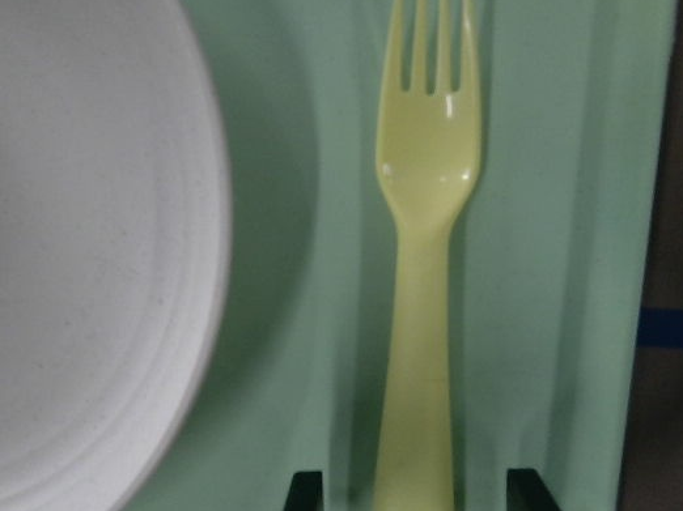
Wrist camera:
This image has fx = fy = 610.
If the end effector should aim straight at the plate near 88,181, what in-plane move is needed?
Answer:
That's 8.4 centimetres to the left and 8.5 centimetres up.
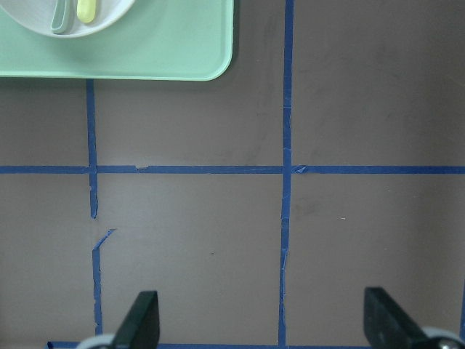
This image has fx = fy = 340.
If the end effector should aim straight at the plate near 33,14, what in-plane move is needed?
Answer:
That's 25.4 centimetres to the left and 22.4 centimetres up.
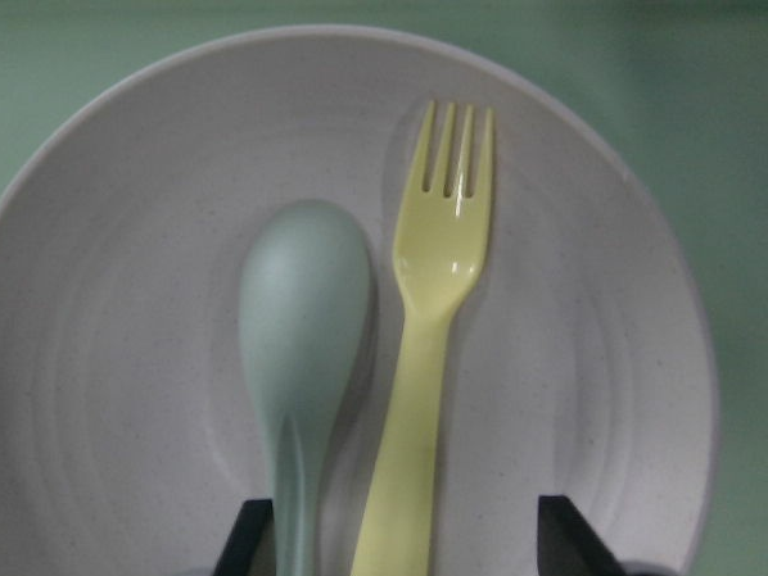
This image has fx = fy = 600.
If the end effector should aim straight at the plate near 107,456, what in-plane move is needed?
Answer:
That's 8.5 centimetres to the left and 1.4 centimetres up.
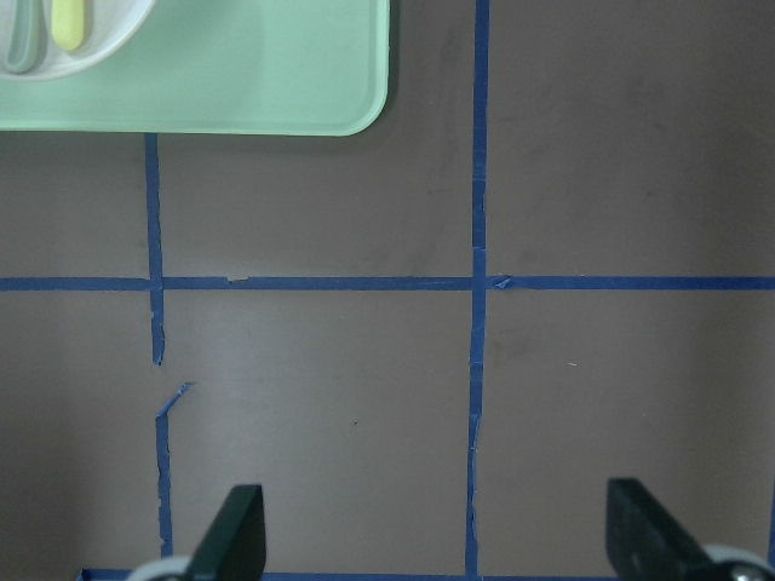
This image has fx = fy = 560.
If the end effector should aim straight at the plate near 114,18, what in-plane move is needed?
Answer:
That's 21.1 centimetres to the left and 22.7 centimetres up.
